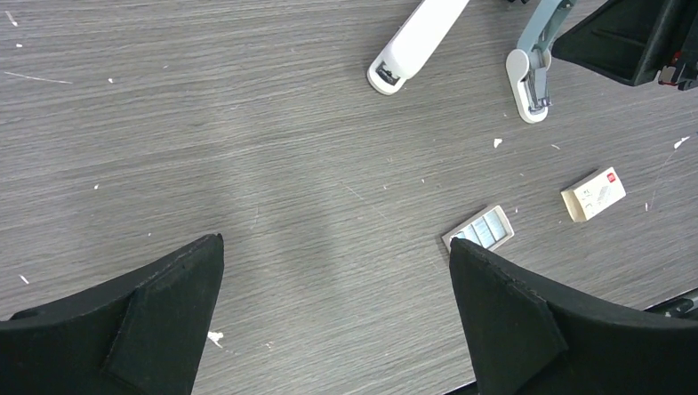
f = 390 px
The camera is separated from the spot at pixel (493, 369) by 10.8 cm.
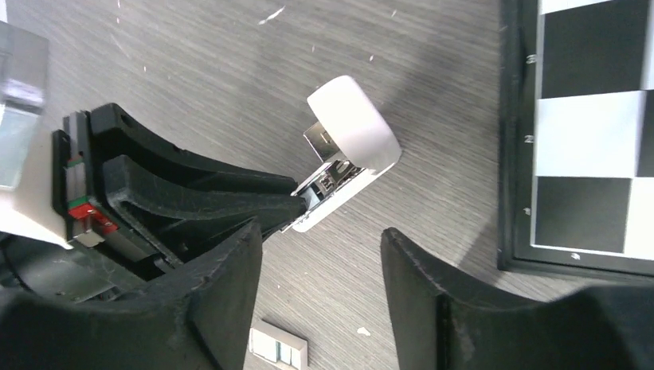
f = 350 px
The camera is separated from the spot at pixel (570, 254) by 16.1 cm.
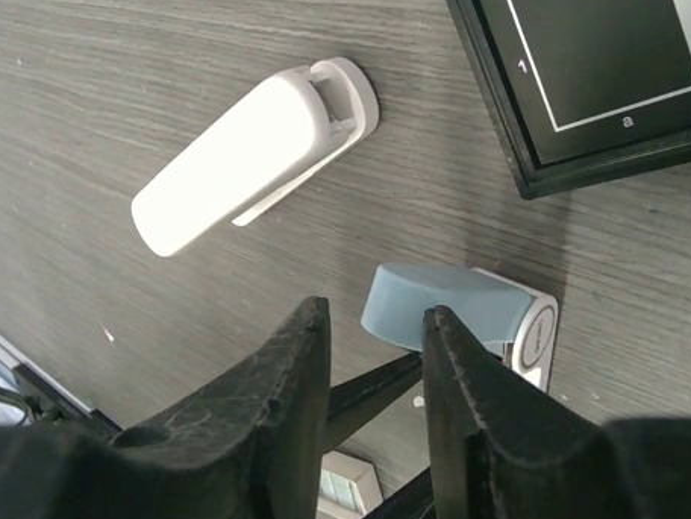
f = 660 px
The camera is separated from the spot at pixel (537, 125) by 16.1 cm.
